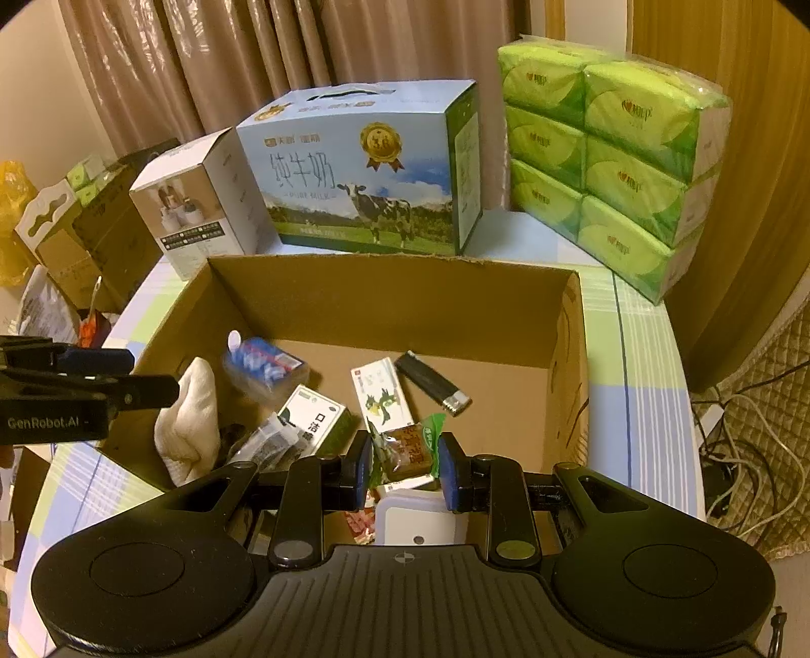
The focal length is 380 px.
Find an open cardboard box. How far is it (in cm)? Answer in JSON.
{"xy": [385, 288], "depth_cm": 30.5}
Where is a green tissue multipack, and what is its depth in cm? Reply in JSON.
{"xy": [612, 162], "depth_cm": 31.1}
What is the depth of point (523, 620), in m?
0.041
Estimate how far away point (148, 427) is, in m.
0.264
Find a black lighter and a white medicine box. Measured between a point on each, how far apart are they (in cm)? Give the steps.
Black lighter: pixel (430, 382), depth ~ 34.4 cm
White medicine box: pixel (379, 392), depth ~ 32.7 cm
Offset across the image ~ 4.6 cm
Depth offset = 34.4 - 32.7 = 1.7 cm
Total distance = sqrt(offset across the image**2 + depth offset**2) = sqrt(4.6**2 + 1.7**2) = 4.9 cm
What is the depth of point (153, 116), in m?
1.125
